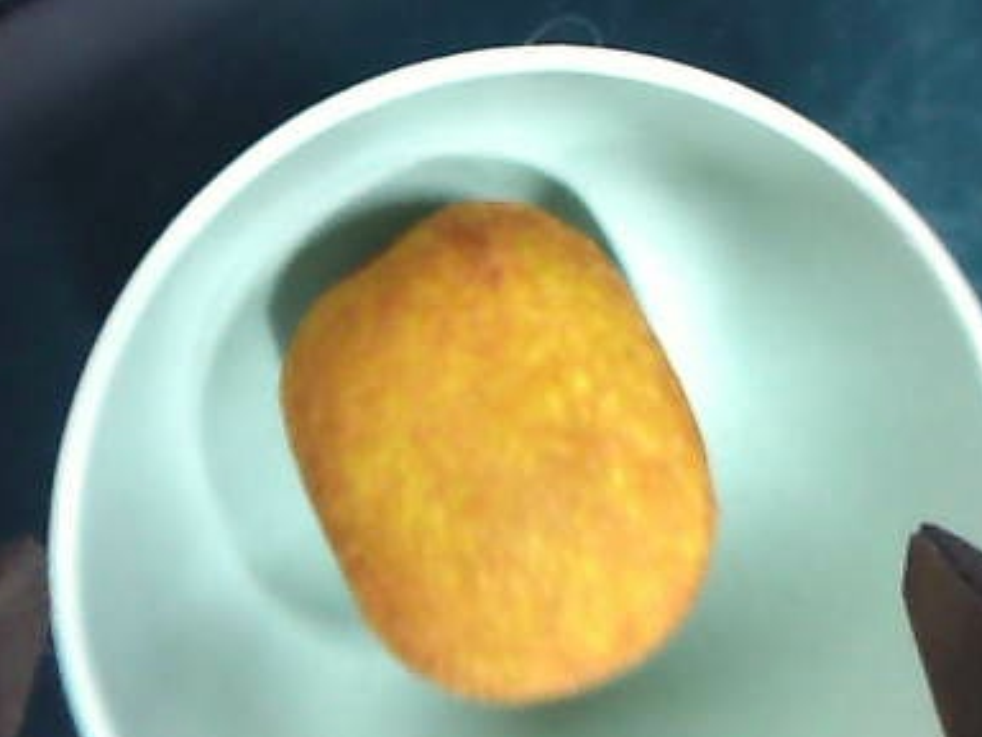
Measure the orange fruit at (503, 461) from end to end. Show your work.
Real size ≈ 6.7 cm
Edges: (399, 239), (606, 678)
Apparent size = √((606 − 399)² + (678 − 239)²) = 485 px
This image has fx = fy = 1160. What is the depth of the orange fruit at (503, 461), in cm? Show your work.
Depth = focal length × real size ÷ apparent size = 1160 × 6.7 ÷ 485 = 16.0 cm
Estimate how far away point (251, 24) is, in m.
0.195
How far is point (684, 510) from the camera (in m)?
0.161
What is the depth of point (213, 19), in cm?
19.5
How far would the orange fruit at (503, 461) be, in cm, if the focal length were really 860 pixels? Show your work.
Depth = focal length × real size ÷ apparent size = 860 × 6.7 ÷ 485 = 11.9 cm
